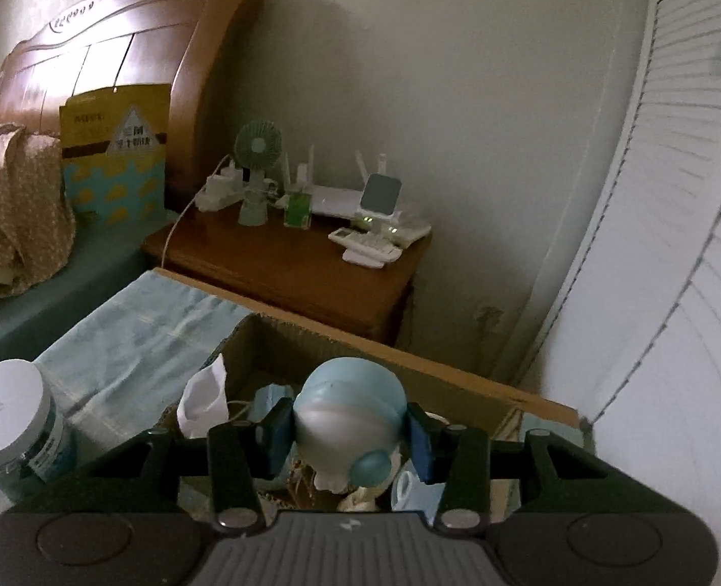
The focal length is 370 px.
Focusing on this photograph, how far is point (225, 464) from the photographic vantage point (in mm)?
73

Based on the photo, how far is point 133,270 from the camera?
649 mm

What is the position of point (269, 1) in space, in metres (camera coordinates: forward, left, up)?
(0.709, 0.215, 0.725)

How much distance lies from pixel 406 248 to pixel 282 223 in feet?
0.830

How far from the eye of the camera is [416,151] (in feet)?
2.609

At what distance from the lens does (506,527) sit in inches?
1.91

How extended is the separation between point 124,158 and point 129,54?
407mm

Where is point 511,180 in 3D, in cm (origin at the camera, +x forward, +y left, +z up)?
(74.9, -32.7, 24.8)

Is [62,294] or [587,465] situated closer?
[587,465]

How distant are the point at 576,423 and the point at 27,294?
855mm

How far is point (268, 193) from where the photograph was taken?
0.729 metres

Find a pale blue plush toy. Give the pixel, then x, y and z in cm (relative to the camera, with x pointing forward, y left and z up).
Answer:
(348, 420), at (11.7, 0.4, -4.1)

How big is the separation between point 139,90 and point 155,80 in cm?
17.4

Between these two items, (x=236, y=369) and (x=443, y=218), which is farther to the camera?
(x=443, y=218)

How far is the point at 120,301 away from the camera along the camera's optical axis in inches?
15.53

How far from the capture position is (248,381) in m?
0.310

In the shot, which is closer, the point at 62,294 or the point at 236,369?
the point at 236,369

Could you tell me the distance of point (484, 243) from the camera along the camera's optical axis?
2.748 ft
